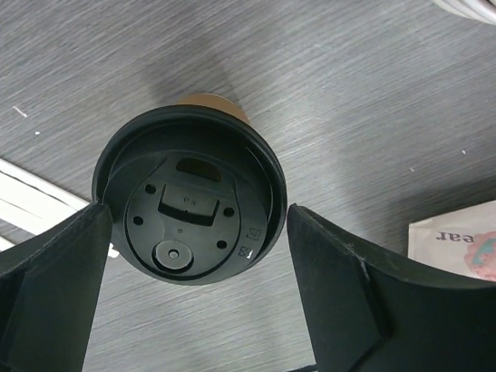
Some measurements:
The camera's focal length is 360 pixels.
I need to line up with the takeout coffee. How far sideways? Left: 4 millimetres.
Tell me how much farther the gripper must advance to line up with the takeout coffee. 11 millimetres.
